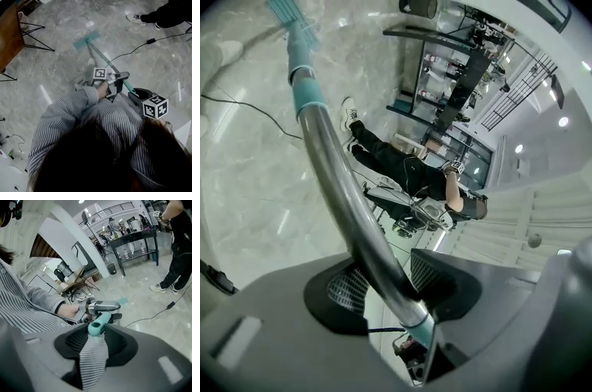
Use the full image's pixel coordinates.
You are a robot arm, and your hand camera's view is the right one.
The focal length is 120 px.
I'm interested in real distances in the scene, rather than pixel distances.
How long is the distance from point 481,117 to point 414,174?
8.292 metres

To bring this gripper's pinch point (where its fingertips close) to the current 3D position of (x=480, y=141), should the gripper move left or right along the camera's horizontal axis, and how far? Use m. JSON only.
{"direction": "right", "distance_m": 5.339}

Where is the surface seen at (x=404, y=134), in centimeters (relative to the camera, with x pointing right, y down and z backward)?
(19.2, -142.3, -246.7)

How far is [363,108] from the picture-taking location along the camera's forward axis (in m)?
0.974

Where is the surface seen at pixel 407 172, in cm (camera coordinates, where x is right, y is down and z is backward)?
(8.7, -18.8, -88.5)

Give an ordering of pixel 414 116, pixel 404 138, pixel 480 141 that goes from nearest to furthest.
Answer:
pixel 414 116, pixel 404 138, pixel 480 141

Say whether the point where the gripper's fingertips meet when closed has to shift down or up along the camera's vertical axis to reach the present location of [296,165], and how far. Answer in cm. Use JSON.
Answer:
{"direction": "up", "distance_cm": 26.7}

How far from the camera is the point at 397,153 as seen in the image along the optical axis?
88.1cm

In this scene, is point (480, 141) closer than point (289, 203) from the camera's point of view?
No

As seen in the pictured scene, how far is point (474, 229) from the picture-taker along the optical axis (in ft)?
9.119

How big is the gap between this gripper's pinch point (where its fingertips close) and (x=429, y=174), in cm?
83.9

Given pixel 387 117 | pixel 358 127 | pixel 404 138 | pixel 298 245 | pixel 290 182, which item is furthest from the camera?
pixel 404 138

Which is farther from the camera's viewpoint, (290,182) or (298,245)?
(298,245)

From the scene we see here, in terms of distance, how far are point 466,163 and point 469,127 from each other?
254.2cm

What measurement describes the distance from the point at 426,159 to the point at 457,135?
2.684 meters

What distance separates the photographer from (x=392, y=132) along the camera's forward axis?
7.096ft

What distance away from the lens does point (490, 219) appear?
2.370 m

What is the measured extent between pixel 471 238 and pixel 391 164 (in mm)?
3119

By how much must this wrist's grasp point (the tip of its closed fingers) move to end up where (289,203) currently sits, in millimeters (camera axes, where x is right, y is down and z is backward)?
(-869, 11, -619)

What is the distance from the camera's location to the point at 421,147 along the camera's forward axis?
7.680 ft

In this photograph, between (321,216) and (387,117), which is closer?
(321,216)

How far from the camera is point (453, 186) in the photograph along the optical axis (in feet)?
2.511

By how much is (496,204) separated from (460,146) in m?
4.851

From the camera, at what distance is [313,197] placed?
1.009 meters

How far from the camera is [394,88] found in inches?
47.28

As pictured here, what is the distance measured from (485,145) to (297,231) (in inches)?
363.76

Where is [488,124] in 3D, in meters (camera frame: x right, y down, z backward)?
(6.081, -4.654, -5.675)
